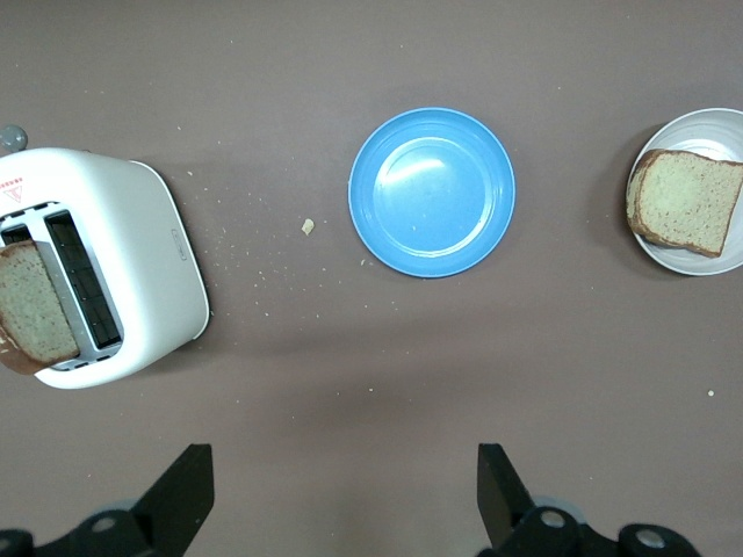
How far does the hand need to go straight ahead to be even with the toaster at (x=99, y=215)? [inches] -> Approximately 9.7 inches.
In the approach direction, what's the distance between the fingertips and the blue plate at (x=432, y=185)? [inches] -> Approximately 15.5 inches.
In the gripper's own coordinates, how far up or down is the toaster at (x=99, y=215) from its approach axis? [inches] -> Up by 4.0 inches.
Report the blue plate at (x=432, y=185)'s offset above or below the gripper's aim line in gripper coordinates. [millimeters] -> Up by 147 millimeters.
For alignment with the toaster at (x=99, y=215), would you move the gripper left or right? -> Left.
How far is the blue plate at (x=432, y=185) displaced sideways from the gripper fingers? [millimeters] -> Right by 79 millimeters.
